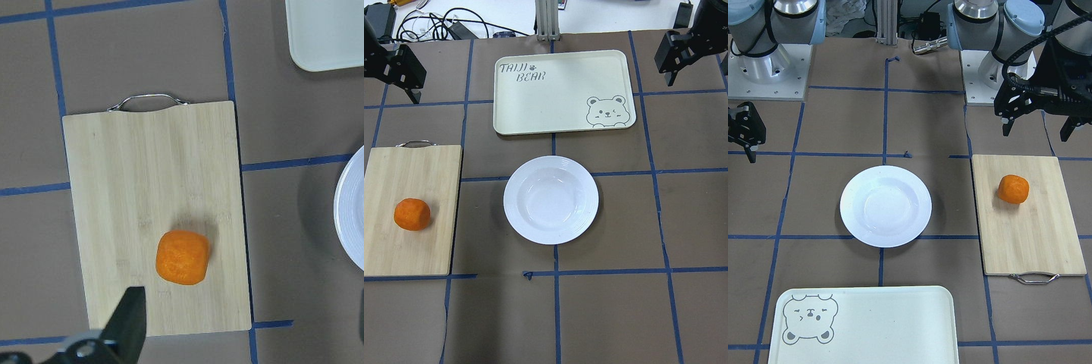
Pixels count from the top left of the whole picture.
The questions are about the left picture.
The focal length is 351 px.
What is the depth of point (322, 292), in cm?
53.0
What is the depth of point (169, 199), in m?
0.516
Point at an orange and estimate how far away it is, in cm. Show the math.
Pixel: (183, 257)
Edges: (177, 284), (187, 230)
Size in pixels = √((187 − 177)² + (284 − 230)²) = 55 px
Physical size ≈ 7.3 cm
Distance from the camera = focal length × physical size ÷ size in pixels = 351 × 7.3 ÷ 55 = 46.6 cm
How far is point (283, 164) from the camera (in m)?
0.508
